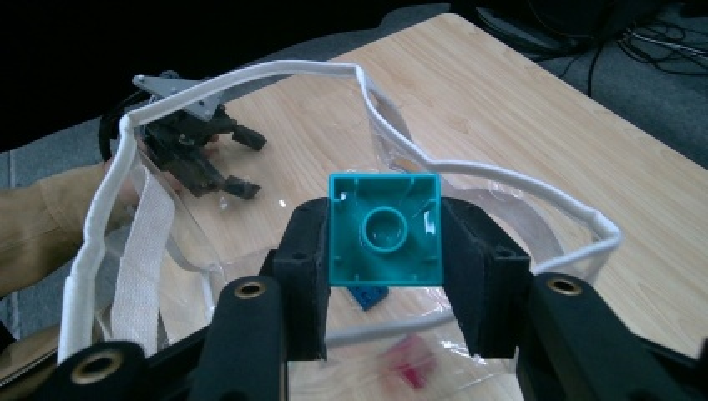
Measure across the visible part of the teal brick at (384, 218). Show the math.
Actual span ≈ 3.2 cm
Edges: (384, 174), (384, 284)
Span in pixels = 284 - 174 = 110 px
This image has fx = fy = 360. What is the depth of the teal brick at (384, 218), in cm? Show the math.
Depth = focal length · actual span / span in pixels = 360 · 3.2 / 110 = 10.5 cm
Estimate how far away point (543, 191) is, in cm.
17.7
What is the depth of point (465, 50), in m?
0.580
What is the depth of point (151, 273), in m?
0.233
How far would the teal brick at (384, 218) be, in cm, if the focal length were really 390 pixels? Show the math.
Depth = focal length · actual span / span in pixels = 390 · 3.2 / 110 = 11.3 cm
